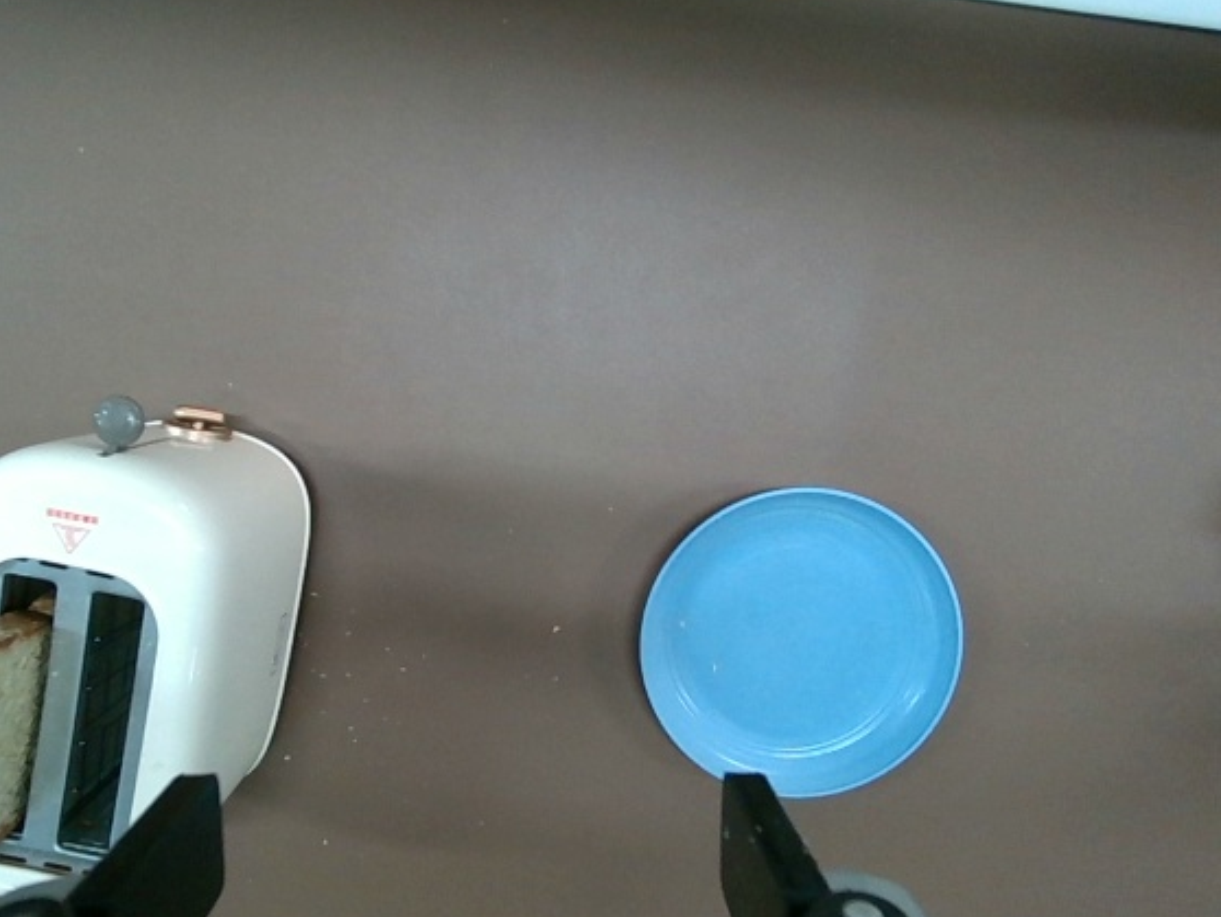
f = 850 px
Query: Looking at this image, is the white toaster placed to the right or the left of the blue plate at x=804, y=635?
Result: left
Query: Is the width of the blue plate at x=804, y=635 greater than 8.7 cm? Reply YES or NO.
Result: YES.
